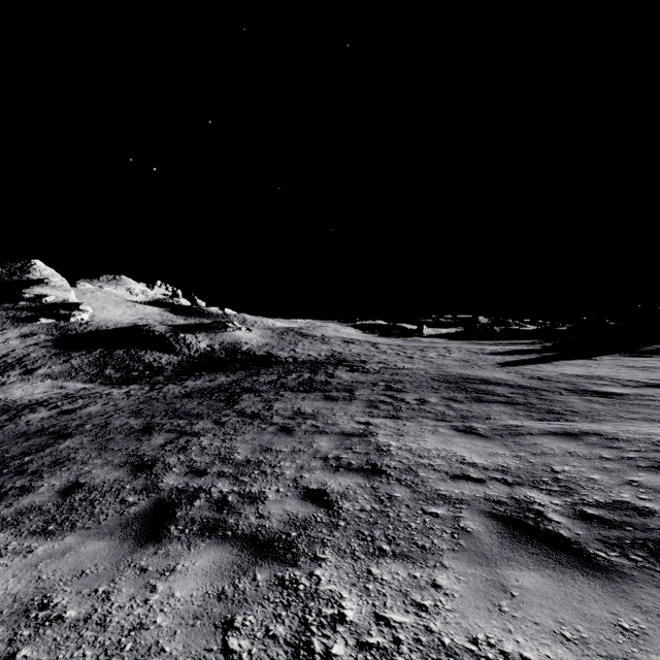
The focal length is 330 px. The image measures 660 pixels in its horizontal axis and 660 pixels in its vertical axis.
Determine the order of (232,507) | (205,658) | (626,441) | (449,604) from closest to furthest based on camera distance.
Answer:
(205,658)
(449,604)
(232,507)
(626,441)

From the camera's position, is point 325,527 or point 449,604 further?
point 325,527

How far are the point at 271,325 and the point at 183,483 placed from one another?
7180 cm

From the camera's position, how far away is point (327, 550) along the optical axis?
122 inches

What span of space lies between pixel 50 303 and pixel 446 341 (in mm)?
68331

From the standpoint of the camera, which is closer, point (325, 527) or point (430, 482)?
point (325, 527)

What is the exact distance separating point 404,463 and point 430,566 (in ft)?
8.06

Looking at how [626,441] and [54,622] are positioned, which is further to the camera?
[626,441]

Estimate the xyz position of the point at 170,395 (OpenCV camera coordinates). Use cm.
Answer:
(-746, 306, 1545)

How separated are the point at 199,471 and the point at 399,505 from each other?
348cm

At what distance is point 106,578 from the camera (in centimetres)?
292

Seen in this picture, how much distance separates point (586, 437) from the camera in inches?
227

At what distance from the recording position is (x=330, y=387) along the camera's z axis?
47.6 ft

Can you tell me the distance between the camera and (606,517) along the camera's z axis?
3227mm

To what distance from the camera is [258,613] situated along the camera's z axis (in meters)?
2.30

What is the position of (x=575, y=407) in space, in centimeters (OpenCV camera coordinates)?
(682, 216, 915)

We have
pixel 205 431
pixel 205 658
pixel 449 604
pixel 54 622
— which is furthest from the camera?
pixel 205 431

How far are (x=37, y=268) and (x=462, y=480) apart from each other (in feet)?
306

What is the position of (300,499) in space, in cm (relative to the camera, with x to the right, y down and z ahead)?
(-38, 217, 421)

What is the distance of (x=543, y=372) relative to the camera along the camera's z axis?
17141 millimetres

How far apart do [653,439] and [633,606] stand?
4.40 metres

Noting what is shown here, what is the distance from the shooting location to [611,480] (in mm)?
4008

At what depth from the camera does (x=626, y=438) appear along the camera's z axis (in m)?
5.42
